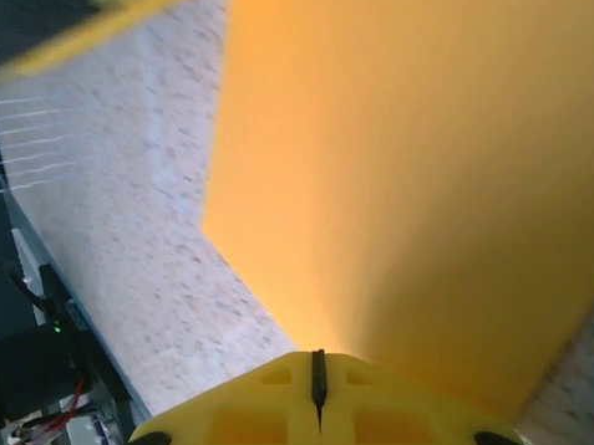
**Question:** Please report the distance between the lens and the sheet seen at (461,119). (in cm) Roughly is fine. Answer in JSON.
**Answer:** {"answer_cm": 7}

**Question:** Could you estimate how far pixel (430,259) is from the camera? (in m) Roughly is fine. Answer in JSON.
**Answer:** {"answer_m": 0.09}

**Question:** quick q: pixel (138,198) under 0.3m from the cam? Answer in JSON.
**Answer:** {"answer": true}

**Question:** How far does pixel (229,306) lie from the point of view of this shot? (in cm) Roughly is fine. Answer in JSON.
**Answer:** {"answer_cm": 16}

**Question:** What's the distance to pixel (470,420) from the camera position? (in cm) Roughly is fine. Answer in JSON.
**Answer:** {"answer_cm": 7}

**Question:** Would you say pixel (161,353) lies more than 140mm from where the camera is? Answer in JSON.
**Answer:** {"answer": true}

